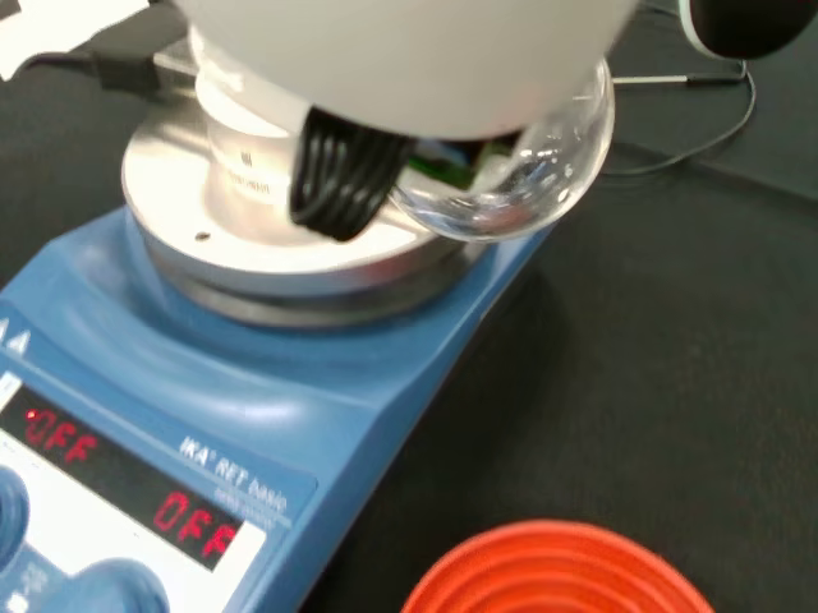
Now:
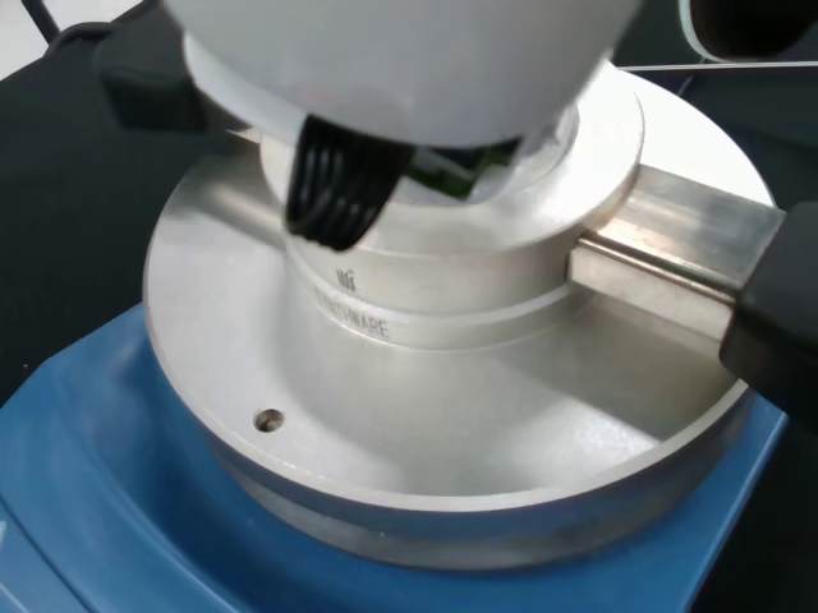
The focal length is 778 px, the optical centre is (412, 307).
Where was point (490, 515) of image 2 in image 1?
[327, 274]
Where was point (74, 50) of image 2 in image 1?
[35, 70]
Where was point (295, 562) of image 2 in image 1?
[219, 336]
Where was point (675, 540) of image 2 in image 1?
[444, 316]
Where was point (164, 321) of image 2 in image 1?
[136, 192]
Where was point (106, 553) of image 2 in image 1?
[99, 336]
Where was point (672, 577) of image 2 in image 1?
[441, 333]
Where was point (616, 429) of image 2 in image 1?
[398, 233]
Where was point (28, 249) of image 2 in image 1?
[8, 209]
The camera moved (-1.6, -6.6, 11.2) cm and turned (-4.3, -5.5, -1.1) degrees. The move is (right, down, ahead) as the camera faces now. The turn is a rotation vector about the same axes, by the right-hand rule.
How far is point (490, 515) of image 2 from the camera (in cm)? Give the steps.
Match in image 1: (327, 274)
Lens distortion: small
Without the rotation = (327, 274) rotated by (4.3, 5.5, 1.1) degrees = (403, 215)
Shift in y = 215 - 515 = -300 px
Pixels from centre = 215 - 307 = -92 px
Depth = (focal length × move down - pixels from centre × move ahead) / shift = (778 × (-6.6) - (-92) × 11.2) / (-300) = (-5134.8 - (-1030.4)) / (-300) = -4104.4 / (-300) = 13.7 cm
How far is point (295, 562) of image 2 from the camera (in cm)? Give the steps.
Match in image 1: (219, 336)
Lens distortion: small
Without the rotation = (219, 336) rotated by (4.3, 5.5, 1.1) degrees = (297, 275)
Shift in y = 275 - 562 = -287 px
Pixels from centre = 275 - 307 = -32 px
Depth = (focal length × move down - pixels from centre × move ahead) / shift = (778 × (-6.6) - (-32) × 11.2) / (-287) = (-5134.8 - (-358.4)) / (-287) = -4776.4 / (-287) = 16.6 cm
